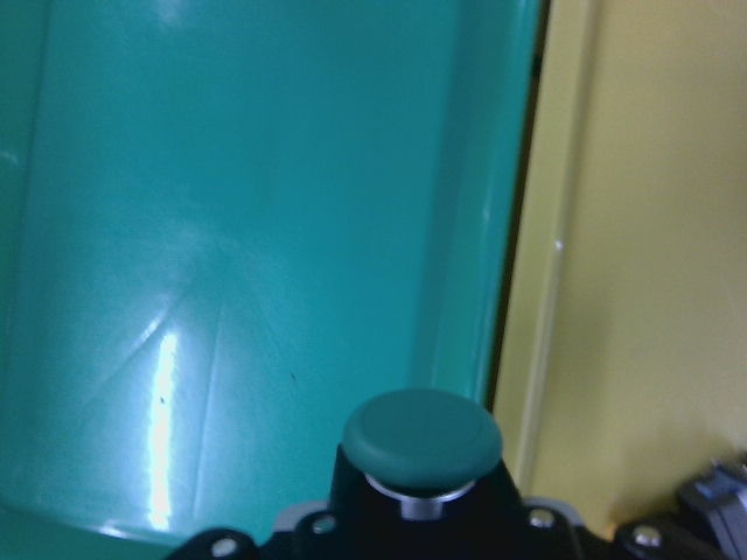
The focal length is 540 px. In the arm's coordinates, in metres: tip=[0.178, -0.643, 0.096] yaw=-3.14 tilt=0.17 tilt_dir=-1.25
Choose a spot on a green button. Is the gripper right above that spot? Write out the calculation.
Green button: pixel (416, 438)
Where the gripper would land: (415, 475)
Error right in the image ≈ 0.000 m
Error up in the image ≈ 0.014 m
Image right, in the arm's axes = (cos(yaw), sin(yaw)) = (cos(-3.14), sin(-3.14)) = (-1.000, -0.002)
Image up, in the arm's axes = (-sin(yaw), cos(yaw)) = (0.002, -1.000)
Move = error right × image right + error up × image up = 0.000 × (-1.000, -0.002) + 0.014 × (0.002, -1.000) = (0.000, -0.014) m
New position = tip + move = (0.178, -0.643) + (0.000, -0.014) = (0.178, -0.657) m
Distance to move = √(0.000² + (-0.014)²) = 0.014 m
Lined up (within 0.02 m)? 0.014 < 0.02, so yes
